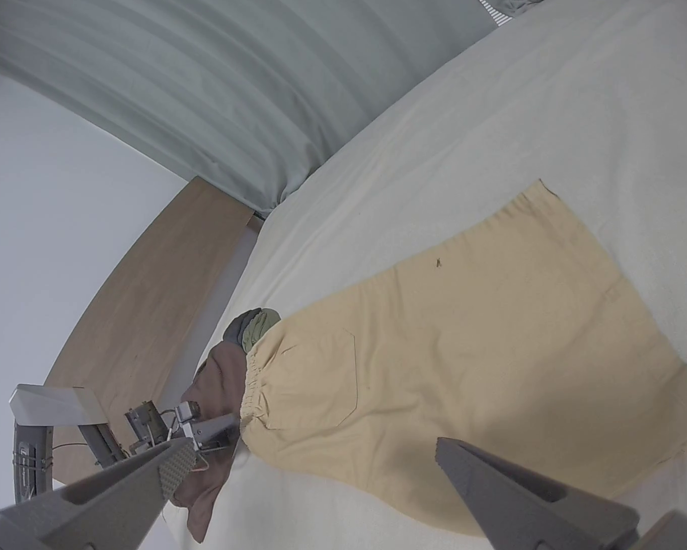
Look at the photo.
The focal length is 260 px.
> Need depth of the spot at (x=99, y=320) from the camera.
About 0.691 m.
> Need depth of the spot at (x=314, y=350) from the camera.
About 0.354 m.
> Need depth of the spot at (x=150, y=218) from the camera.
About 1.043 m.
> Need depth of the spot at (x=483, y=268) from the camera.
About 0.252 m.
> Need depth of the spot at (x=210, y=162) from the camera.
About 1.248 m.
